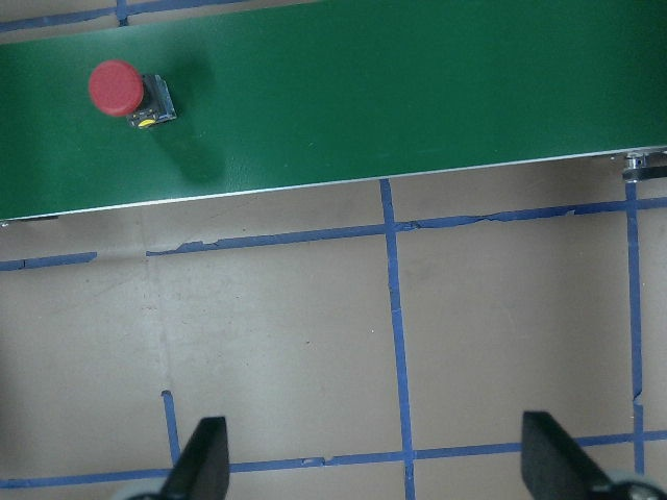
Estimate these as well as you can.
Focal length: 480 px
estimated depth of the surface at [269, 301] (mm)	498
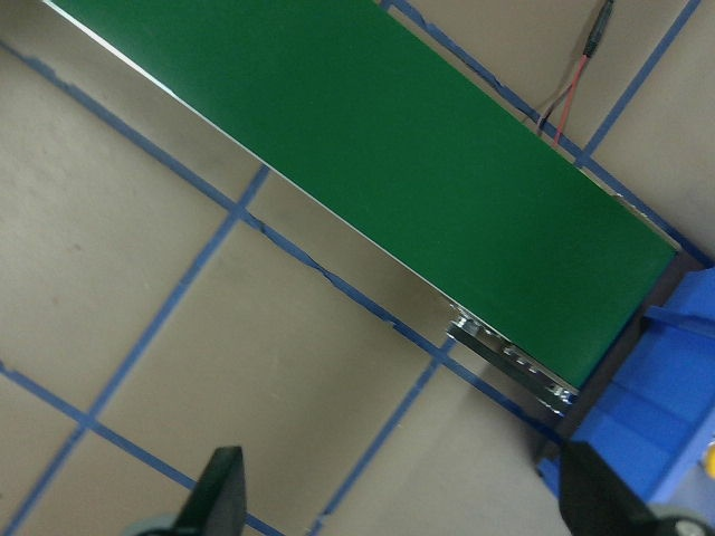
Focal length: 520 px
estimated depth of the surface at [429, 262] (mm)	424
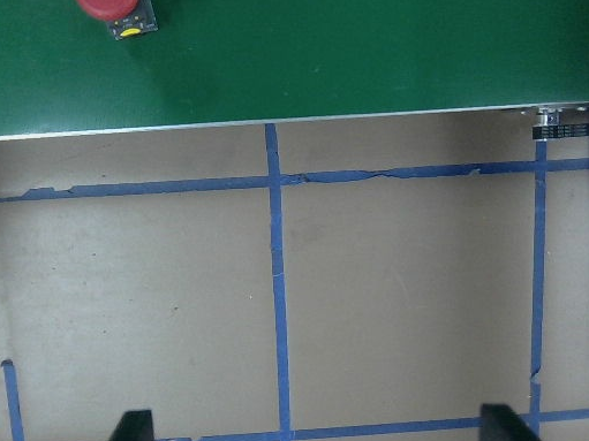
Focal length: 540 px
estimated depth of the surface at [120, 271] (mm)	470
